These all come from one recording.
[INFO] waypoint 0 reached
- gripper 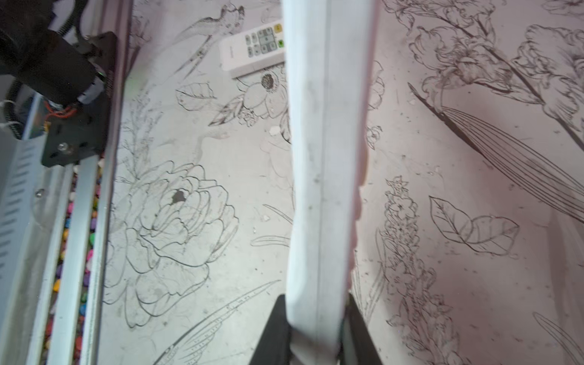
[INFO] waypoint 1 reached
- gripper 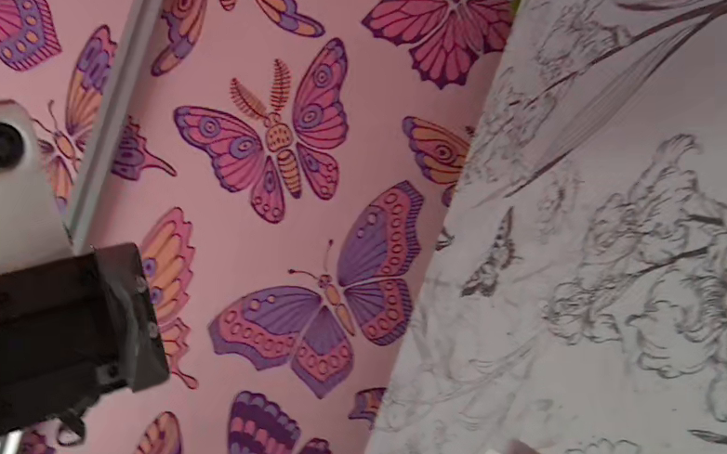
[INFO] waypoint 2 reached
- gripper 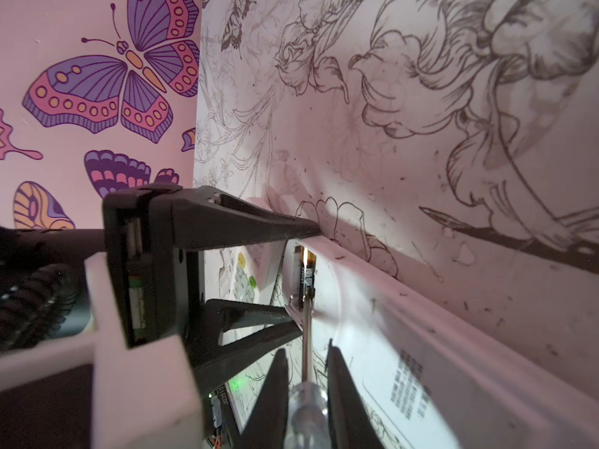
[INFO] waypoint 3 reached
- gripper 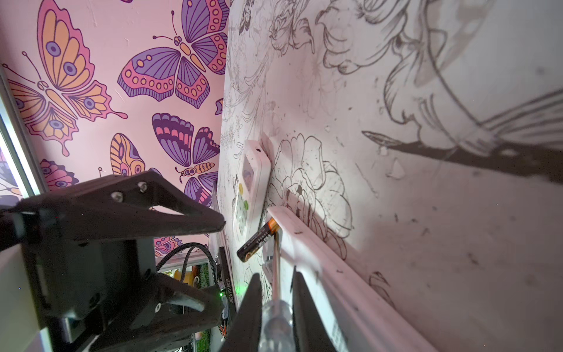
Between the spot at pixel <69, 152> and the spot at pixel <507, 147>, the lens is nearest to the spot at pixel <507, 147>.
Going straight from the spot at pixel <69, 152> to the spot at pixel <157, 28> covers 0.322 m.
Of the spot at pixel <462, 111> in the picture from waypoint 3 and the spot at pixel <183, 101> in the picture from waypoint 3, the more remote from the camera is the spot at pixel <183, 101> in the picture from waypoint 3.
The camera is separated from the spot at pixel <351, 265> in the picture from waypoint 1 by 0.766 m.
